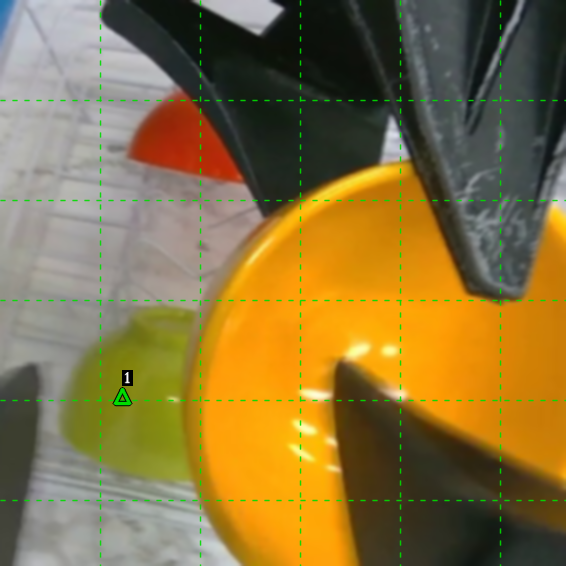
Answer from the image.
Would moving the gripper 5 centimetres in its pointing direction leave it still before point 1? yes
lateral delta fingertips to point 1 left by 3.0 centimetres
